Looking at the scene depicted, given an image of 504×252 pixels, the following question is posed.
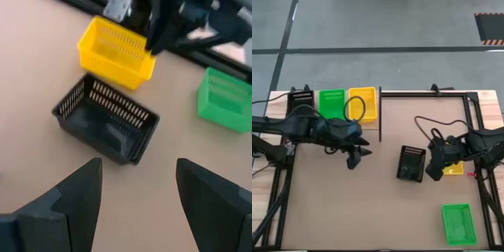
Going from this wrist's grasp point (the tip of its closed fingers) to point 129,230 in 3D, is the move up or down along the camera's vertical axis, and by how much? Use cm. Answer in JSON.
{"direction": "down", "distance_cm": 14.6}

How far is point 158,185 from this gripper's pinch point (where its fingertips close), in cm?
31.7

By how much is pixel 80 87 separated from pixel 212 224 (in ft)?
1.191

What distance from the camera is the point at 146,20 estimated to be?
21.88 inches

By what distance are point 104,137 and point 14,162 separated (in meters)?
0.155

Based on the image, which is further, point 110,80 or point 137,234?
point 110,80

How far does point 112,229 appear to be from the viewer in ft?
1.147

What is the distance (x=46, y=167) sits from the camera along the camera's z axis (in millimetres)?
361

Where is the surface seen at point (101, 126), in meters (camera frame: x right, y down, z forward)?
(-0.047, 0.001, 0.426)

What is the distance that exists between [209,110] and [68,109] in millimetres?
303

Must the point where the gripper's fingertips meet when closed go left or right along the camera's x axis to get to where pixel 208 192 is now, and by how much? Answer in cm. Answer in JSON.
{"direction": "right", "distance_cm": 2.1}

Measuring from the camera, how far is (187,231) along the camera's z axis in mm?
387

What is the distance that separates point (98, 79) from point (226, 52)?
1.559 ft

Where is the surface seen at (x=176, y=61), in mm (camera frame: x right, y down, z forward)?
(130, -169, 598)

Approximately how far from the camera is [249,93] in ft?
1.866

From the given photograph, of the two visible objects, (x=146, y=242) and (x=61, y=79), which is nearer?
(x=146, y=242)

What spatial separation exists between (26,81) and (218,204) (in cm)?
42.9

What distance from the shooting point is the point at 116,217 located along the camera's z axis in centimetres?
36.1

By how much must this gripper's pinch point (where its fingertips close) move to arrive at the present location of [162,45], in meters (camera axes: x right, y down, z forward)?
(0.044, -0.133, 0.208)

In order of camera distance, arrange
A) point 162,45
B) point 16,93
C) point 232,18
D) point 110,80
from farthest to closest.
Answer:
point 110,80
point 16,93
point 162,45
point 232,18

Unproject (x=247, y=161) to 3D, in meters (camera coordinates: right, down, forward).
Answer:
(0.271, 0.079, 0.511)

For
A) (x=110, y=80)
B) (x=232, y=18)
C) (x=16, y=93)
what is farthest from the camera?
(x=110, y=80)

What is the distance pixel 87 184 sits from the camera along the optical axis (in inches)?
3.00

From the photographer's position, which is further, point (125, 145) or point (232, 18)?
point (125, 145)

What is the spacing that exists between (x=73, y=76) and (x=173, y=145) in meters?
0.247

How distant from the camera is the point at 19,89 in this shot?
0.410m

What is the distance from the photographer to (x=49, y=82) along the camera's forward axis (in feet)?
1.439
